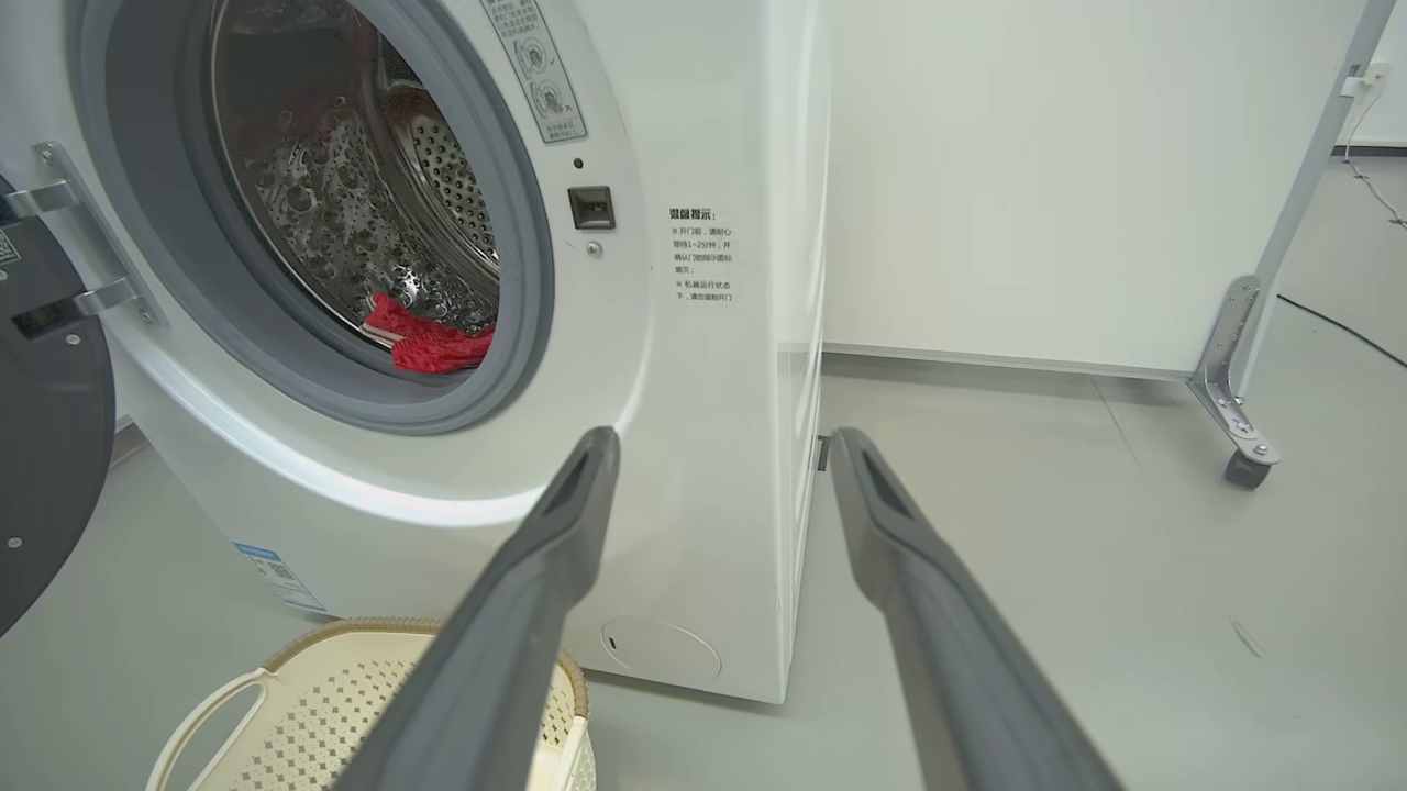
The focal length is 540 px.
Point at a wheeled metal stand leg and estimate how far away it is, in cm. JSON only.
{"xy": [1248, 468], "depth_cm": 65.1}
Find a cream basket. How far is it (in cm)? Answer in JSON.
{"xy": [330, 679], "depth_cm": 44.1}
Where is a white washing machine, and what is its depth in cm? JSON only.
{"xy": [530, 166], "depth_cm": 26.0}
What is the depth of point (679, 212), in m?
0.237
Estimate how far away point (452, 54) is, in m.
0.235
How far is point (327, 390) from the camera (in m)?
0.391
